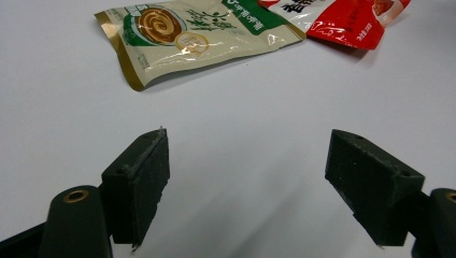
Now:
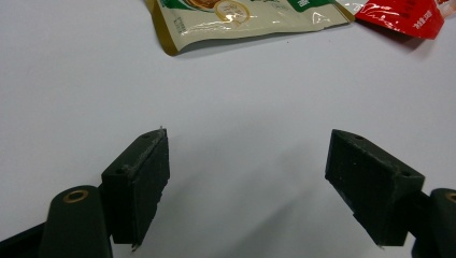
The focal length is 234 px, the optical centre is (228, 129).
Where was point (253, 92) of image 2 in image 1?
[217, 117]
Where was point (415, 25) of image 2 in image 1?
[358, 37]
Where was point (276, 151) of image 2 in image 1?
[242, 170]
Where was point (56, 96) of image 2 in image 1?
[28, 144]
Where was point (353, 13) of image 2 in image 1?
[304, 31]
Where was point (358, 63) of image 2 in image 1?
[312, 78]
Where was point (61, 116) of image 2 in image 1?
[35, 163]
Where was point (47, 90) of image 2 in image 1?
[19, 139]
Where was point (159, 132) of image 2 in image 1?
on the gripper
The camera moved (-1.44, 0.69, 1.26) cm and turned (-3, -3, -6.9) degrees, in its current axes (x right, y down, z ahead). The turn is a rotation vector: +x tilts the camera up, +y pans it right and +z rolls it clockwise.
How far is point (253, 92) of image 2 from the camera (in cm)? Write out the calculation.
In image 1: (217, 117)
Lens distortion: small
Without the rotation = (217, 117) rotated by (3, 3, 6.9) degrees = (231, 104)
Parallax in x = 231 − 253 = -22 px
Pixels from centre = 231 − 228 = 3 px
Depth = (focal length × move right − pixels from centre × move ahead) / parallax = (234 × (-1.44) − 3 × 1.26) / (-22) = (-336.96 − 3.78) / (-22) = -340.74 / (-22) = 15.5 cm
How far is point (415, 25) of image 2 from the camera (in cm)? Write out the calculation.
In image 1: (358, 37)
Lens distortion: small
Without the rotation = (358, 37) rotated by (3, 3, 6.9) degrees = (389, 37)
Parallax in x = 389 − 415 = -26 px
Pixels from centre = 389 − 228 = 161 px
Depth = (focal length × move right − pixels from centre × move ahead) / parallax = (234 × (-1.44) − 161 × 1.26) / (-26) = (-336.96 − 202.86) / (-26) = -539.82 / (-26) = 20.8 cm
